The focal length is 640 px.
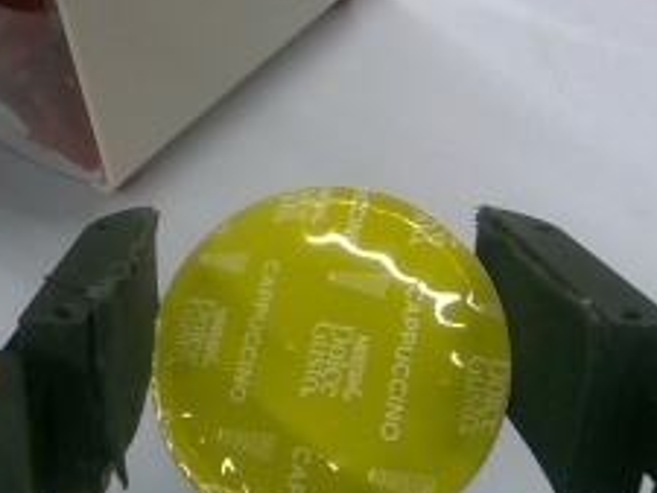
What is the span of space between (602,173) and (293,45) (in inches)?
4.66

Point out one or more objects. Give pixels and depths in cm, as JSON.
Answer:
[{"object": "yellow foil lid", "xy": [331, 366], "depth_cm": 8.8}]

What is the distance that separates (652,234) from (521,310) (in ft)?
0.47

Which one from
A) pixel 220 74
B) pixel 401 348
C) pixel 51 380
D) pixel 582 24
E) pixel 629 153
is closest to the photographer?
pixel 51 380

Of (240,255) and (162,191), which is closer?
(240,255)

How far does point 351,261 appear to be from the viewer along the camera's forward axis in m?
0.09

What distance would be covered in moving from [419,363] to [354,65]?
0.17 metres

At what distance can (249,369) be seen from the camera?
89mm

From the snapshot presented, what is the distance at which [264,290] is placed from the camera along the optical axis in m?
0.09

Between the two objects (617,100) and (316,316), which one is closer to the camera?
(316,316)

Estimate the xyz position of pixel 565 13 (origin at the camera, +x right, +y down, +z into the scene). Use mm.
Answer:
(96, -96, 266)

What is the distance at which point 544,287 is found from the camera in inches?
3.33

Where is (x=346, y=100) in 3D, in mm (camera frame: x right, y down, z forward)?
(6, -52, 227)

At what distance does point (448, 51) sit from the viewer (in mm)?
247

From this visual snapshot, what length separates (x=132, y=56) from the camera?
0.487 feet

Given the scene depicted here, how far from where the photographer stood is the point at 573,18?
0.869 ft

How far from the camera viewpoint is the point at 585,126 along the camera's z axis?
0.766 feet

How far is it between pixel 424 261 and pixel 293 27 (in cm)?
14.3
